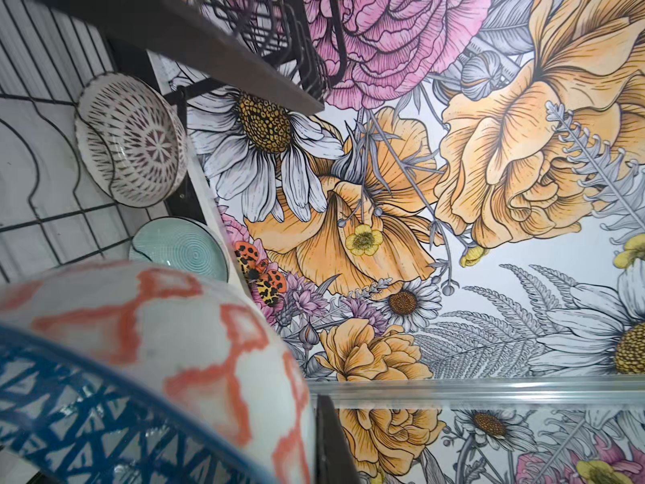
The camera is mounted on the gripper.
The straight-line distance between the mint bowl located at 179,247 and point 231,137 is 9 inches.
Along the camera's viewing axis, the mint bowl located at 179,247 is 12 inches out.
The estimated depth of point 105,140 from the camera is 11 inches.
